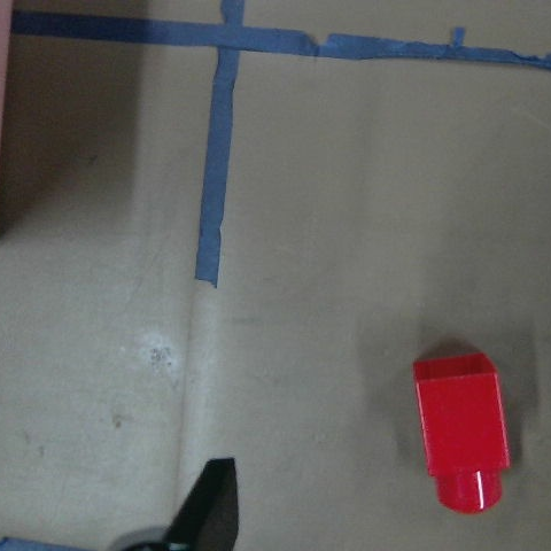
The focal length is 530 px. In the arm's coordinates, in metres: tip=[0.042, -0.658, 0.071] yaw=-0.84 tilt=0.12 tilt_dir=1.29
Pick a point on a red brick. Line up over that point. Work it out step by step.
Red brick: pixel (460, 431)
Where the gripper would land: (395, 406)
Gap right in the image: about 0.024 m
Gap up in the image: about -0.002 m
Image right, in the arm's axes = (cos(yaw), sin(yaw)) = (cos(-0.84), sin(-0.84)) = (0.667, -0.745)
Image up, in the arm's axes = (-sin(yaw), cos(yaw)) = (0.745, 0.667)
Move = gap right * image right + gap up * image up = 0.024 * (0.667, -0.745) + (-0.002) * (0.745, 0.667) = (0.015, -0.019) m
New position = tip + move = (0.042, -0.658) + (0.015, -0.019) = (0.057, -0.677) m
Length of the move = sqrt(0.015^2 + (-0.019)^2) = 0.024 m
Already lined up (within 0.02 m)? 0.024 >= 0.02, so no
